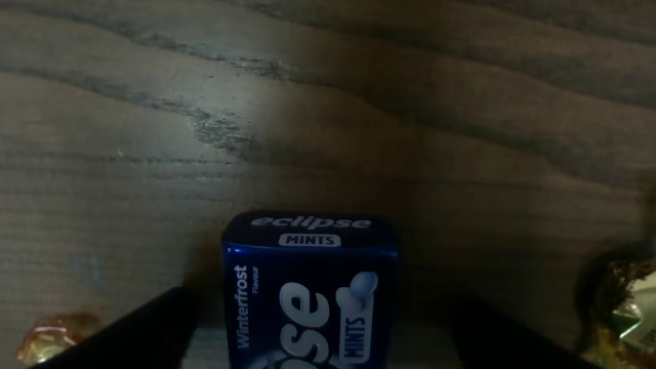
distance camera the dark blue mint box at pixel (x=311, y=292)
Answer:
7.2 cm
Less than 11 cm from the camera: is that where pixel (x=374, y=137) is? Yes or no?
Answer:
yes
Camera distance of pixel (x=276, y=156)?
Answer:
8.9 cm
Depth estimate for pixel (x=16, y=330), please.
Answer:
10.2 cm
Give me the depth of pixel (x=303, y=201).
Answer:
9.2 cm
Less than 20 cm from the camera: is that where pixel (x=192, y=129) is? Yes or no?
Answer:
yes
